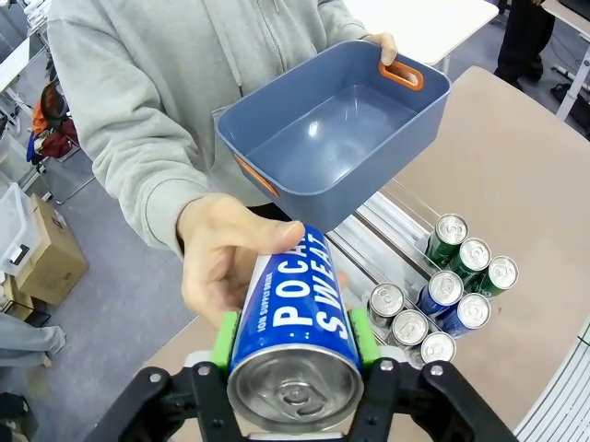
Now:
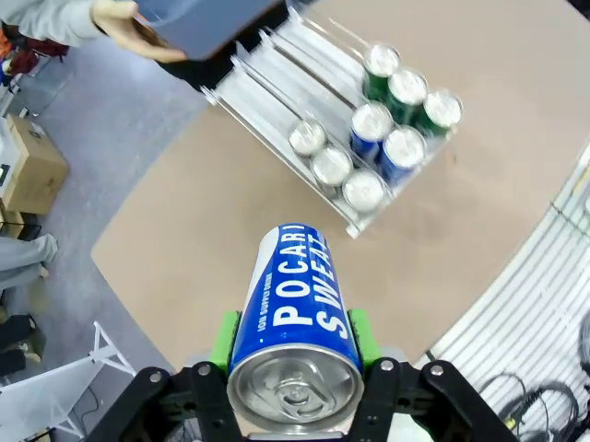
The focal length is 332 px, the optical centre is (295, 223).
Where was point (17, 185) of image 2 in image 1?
[33, 270]
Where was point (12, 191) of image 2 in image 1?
[27, 275]
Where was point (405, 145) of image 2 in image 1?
[473, 308]
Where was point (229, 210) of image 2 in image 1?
hidden
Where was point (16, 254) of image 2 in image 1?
[20, 337]
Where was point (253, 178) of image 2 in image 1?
hidden
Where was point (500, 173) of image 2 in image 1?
[536, 318]
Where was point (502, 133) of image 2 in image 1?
[538, 282]
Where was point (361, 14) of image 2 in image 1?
[418, 172]
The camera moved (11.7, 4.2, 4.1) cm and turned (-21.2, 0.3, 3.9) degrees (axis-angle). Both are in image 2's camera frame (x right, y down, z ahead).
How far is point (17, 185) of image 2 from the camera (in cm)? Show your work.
Same point in image 1: (33, 270)
Lens distortion: too large to triangulate
Depth: about 139.3 cm
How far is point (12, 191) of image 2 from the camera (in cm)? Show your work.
Same point in image 1: (27, 275)
Lens distortion: too large to triangulate
Depth: about 138.4 cm
